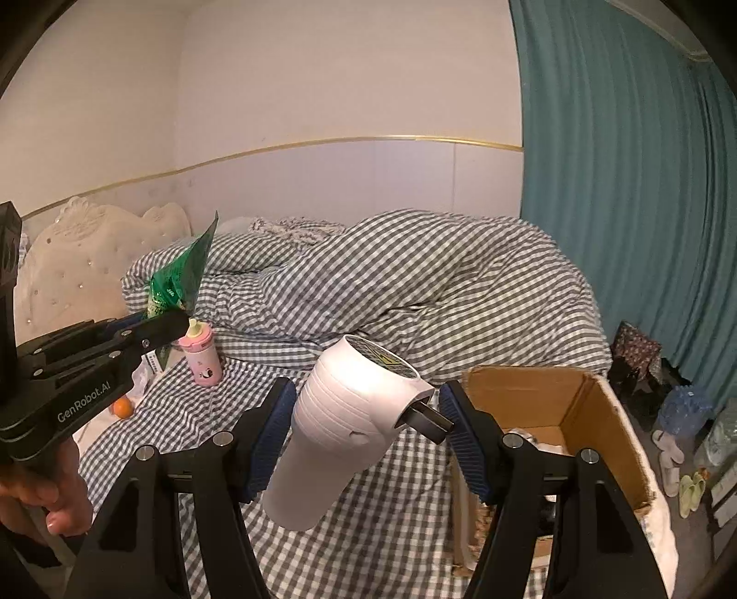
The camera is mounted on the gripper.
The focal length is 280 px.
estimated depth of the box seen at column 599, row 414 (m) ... 0.30
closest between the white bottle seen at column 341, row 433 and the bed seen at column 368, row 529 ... white bottle
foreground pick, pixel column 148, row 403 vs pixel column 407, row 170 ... pixel column 148, row 403
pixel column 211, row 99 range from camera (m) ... 1.16
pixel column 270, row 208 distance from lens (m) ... 1.40
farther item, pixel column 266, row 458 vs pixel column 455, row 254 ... pixel column 455, row 254
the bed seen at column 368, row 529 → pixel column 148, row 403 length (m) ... 0.55
